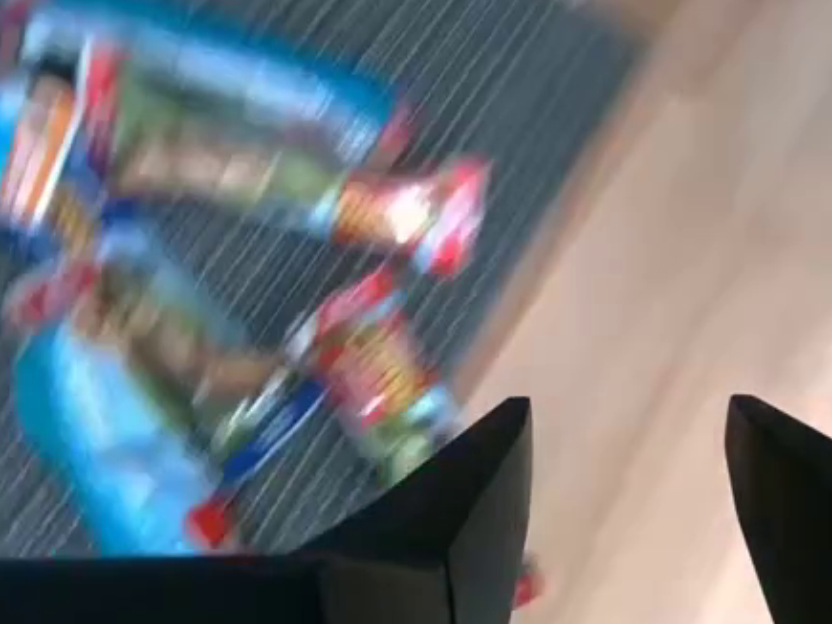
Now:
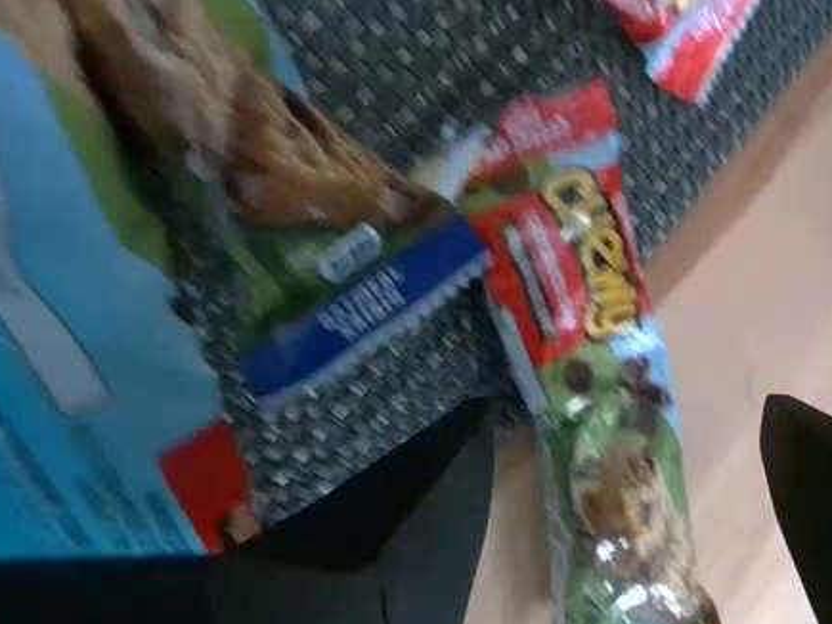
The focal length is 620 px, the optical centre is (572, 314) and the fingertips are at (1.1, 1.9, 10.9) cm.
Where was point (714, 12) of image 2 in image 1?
[459, 213]
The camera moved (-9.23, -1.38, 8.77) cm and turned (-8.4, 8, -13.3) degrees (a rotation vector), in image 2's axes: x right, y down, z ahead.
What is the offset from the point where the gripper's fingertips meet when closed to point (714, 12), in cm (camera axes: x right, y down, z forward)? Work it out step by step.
In image 1: (459, 213)
Lens distortion: small
Without the rotation = (459, 213) rotated by (8.4, -8, 13.3) degrees = (401, 76)
Shift in x = 401 - 714 = -313 px
Pixels from centre = 401 - 572 = -171 px
Depth = (focal length · move right - pixels from centre · move ahead) / shift = (620 · (-9.23) - (-171) · 8.77) / (-313) = (-5722.6 - (-1499.67)) / (-313) = -4222.93 / (-313) = 13.5 cm
Right of the camera = (x - centre x) · depth / focal length = (714 - 572) · 13.5 / 620 = 3.1 cm
Down from the camera = (y - centre y) · depth / focal length = (12 - 314) · 13.5 / 620 = -6.6 cm
From the fingertips = (right, down, depth) - fingertips = (3.1, -6.6, 13.5) - (1.1, 1.9, 10.9) = (2.0, -8.5, 2.6) cm
If I closed now, would that point be between the fingertips? no
